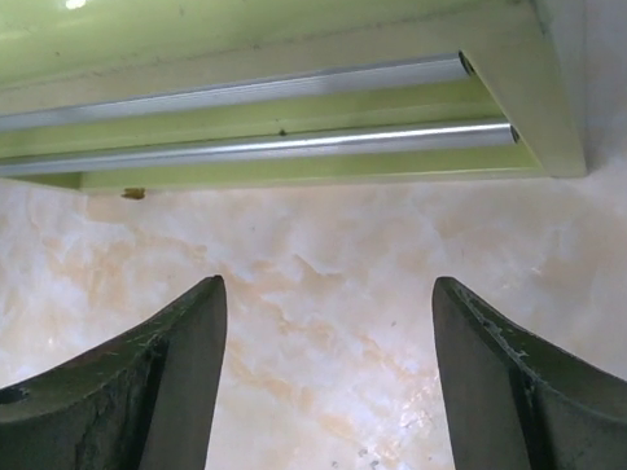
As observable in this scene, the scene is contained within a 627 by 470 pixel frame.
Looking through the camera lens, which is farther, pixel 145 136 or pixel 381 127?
pixel 145 136

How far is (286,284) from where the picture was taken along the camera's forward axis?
0.893 feet

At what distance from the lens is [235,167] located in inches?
10.24

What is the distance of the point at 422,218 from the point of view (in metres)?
0.242

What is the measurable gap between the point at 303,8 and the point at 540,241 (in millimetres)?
171

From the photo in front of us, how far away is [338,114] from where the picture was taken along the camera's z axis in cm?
17.8

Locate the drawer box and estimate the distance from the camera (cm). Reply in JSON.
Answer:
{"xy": [158, 1], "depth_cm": 8.5}

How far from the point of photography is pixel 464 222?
0.234 meters

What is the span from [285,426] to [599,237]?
0.532 feet

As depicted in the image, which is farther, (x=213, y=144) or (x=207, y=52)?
(x=213, y=144)

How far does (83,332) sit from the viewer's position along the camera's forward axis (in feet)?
1.098

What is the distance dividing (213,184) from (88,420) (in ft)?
0.725

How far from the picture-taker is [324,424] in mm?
258

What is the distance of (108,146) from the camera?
9.07 inches

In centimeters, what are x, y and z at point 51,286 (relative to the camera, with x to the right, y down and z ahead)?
(-15.9, 3.1, 35.1)

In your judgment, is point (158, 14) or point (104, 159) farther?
point (104, 159)

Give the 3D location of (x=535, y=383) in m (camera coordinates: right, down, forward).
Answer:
(0.032, 0.021, 0.079)

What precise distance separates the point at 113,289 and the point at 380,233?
0.541ft
